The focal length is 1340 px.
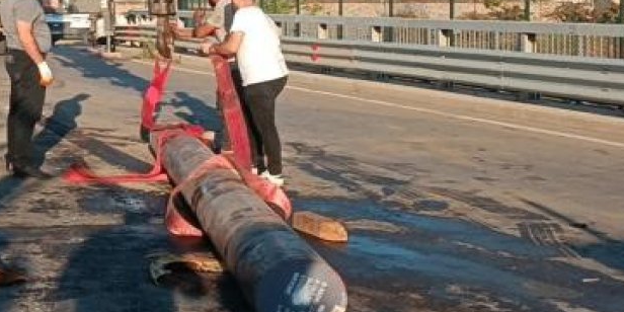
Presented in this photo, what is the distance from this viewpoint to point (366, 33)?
2298 centimetres

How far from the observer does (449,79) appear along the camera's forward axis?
19.0m

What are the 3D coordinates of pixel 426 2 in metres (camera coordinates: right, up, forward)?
(1.87, 2.51, 22.02)

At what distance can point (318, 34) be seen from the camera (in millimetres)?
24236

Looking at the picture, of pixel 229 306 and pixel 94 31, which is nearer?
pixel 229 306

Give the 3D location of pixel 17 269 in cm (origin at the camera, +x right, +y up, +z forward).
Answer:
(-160, -62, 722)

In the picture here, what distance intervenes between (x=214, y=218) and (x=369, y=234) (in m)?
1.58

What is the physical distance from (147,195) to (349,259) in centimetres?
256

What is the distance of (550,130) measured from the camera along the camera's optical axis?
48.5 feet

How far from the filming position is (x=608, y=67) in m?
15.5

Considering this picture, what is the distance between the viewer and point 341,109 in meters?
17.2

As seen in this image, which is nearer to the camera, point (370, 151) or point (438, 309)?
point (438, 309)

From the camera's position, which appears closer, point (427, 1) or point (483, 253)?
point (483, 253)

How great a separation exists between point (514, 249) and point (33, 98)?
4.45 m

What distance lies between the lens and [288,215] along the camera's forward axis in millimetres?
8304

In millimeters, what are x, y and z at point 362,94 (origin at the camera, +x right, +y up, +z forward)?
(732, 901, 19781)

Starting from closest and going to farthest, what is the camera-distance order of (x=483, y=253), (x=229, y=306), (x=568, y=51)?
(x=229, y=306)
(x=483, y=253)
(x=568, y=51)

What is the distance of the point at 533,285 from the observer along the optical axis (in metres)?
7.18

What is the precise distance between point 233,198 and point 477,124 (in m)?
8.41

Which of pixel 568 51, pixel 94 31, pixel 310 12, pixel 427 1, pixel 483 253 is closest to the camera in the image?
pixel 483 253

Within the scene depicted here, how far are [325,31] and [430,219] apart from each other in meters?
15.4

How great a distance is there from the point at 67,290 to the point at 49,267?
1.82 ft

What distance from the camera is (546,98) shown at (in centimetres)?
1743
